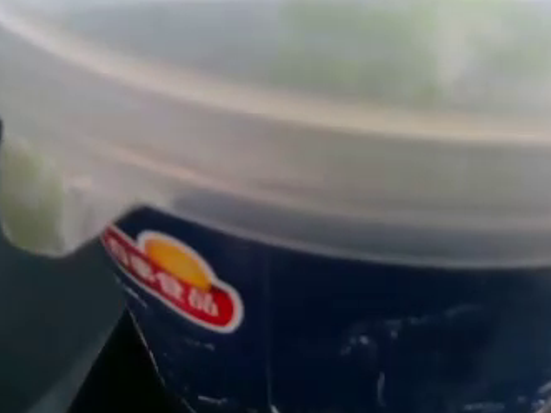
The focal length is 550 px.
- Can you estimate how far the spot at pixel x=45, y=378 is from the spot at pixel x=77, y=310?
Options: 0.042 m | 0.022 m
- 0.042 m
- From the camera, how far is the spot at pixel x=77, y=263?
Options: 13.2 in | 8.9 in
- 13.2 in
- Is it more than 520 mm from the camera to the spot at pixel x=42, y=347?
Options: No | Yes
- No
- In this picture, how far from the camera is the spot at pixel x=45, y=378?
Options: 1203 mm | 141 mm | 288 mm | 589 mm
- 288 mm
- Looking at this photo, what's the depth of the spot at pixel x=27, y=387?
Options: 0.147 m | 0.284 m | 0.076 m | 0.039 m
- 0.284 m
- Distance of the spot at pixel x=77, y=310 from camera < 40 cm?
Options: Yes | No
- Yes
